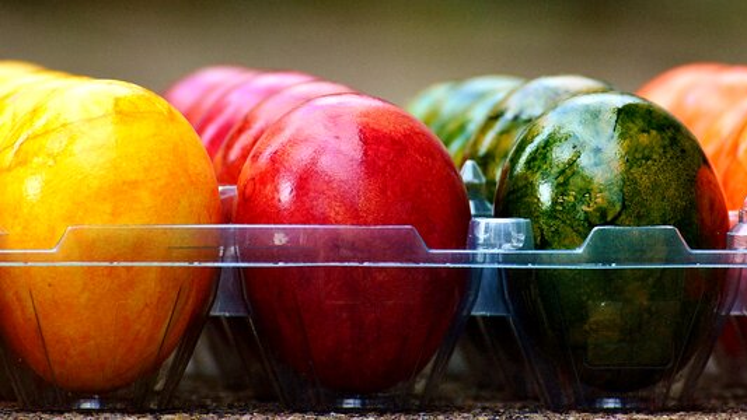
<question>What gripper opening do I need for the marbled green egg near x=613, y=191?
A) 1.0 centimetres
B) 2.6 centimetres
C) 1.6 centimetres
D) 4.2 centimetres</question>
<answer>D) 4.2 centimetres</answer>
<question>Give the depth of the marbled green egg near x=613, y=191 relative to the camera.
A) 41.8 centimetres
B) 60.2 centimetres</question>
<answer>A) 41.8 centimetres</answer>
